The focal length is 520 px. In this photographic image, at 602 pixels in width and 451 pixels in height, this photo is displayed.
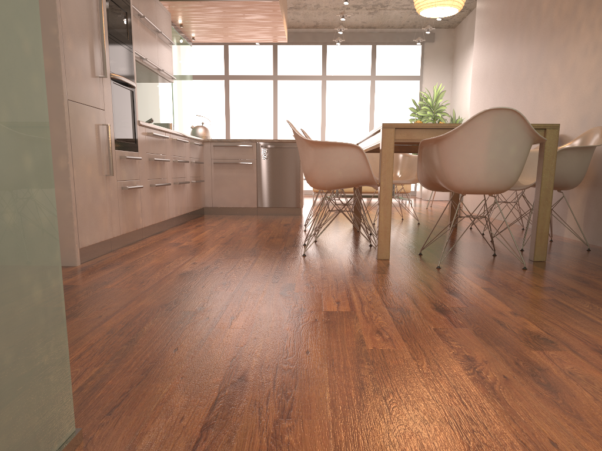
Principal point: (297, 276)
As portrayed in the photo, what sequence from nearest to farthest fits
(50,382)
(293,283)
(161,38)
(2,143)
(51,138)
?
(2,143) → (50,382) → (293,283) → (51,138) → (161,38)

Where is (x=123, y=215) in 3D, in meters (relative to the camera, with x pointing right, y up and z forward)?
(-1.21, 0.42, 3.61)

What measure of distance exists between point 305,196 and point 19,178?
34.0 feet

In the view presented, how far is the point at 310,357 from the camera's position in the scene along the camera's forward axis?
4.97 ft

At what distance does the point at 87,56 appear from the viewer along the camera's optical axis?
9.90 feet

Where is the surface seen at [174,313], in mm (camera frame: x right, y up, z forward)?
(-465, -142, 1972)

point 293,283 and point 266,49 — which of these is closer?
point 293,283

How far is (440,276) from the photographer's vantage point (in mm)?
2704

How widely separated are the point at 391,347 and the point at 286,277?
1.12 metres

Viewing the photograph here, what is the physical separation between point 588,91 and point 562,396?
3.63m

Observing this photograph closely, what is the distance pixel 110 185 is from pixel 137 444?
2671 millimetres

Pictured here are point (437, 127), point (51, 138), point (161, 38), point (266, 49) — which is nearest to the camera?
point (51, 138)

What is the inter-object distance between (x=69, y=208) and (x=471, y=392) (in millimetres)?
2395

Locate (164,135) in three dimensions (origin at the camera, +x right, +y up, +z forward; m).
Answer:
(-1.13, 1.20, 4.42)

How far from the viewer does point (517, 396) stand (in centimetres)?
126

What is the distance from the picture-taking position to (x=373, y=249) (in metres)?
3.60

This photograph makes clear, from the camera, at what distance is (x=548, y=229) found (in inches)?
123

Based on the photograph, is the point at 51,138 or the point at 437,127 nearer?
the point at 51,138

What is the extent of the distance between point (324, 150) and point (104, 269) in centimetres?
146

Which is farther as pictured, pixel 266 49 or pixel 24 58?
pixel 266 49

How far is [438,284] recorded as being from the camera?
2506mm

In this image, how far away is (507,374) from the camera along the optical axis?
4.57 feet

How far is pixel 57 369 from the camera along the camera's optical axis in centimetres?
95
